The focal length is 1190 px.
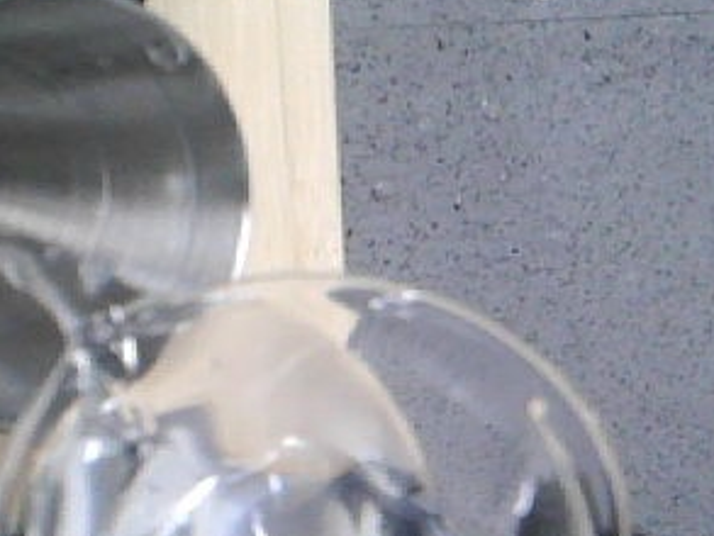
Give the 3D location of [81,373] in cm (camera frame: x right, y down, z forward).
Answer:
(-2.2, 0.9, 9.6)

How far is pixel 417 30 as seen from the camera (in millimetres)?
348

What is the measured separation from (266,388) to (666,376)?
0.363m

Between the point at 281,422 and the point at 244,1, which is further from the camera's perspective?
the point at 244,1

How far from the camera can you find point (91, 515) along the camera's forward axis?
0.309 ft

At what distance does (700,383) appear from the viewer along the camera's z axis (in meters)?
0.454

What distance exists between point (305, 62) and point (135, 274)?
0.583ft

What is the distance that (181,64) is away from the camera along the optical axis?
0.123 m

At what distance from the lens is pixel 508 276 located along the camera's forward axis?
38.4 centimetres

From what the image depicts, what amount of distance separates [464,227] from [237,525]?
0.277 m

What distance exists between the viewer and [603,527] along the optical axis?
0.341 ft

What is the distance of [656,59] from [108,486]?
0.354 m

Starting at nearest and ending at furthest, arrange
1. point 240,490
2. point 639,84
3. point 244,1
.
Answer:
point 240,490 → point 244,1 → point 639,84

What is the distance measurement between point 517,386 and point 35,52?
0.189ft

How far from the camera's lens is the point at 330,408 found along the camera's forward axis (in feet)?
0.331

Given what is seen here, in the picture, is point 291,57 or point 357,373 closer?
point 357,373

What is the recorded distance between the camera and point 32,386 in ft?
0.416

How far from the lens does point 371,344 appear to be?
0.101 m

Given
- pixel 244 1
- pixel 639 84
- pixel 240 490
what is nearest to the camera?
pixel 240 490

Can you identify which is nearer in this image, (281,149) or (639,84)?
(281,149)

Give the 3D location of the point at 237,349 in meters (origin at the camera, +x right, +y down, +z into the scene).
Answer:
(-0.010, 0.007, 0.100)

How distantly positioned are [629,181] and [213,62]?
0.183 meters

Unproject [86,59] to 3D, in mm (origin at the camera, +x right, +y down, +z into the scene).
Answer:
(-28, -21, 120)
